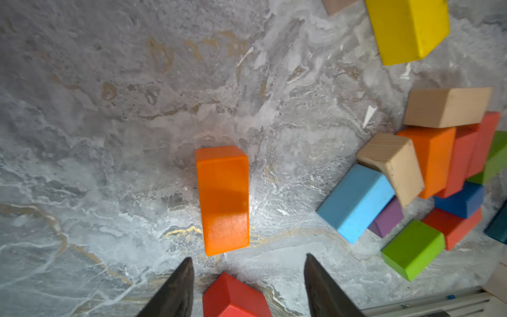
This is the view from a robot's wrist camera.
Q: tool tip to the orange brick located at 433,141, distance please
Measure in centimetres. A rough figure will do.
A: 17 cm in a straight line.
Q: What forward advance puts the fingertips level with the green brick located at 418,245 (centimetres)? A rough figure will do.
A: Around 8 cm forward.
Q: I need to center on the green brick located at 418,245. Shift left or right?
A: Going by the photo, right.
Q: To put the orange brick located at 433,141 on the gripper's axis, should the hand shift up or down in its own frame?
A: You'd move up.
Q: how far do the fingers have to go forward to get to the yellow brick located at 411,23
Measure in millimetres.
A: 77 mm more.
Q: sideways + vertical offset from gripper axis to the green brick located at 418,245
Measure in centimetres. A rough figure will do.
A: The alignment correction needed for the green brick located at 418,245 in the tool frame is 20 cm right and 8 cm down.
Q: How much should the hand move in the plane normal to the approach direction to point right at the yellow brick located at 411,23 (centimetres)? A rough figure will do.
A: It's 10 cm right and 11 cm up in the gripper's frame.
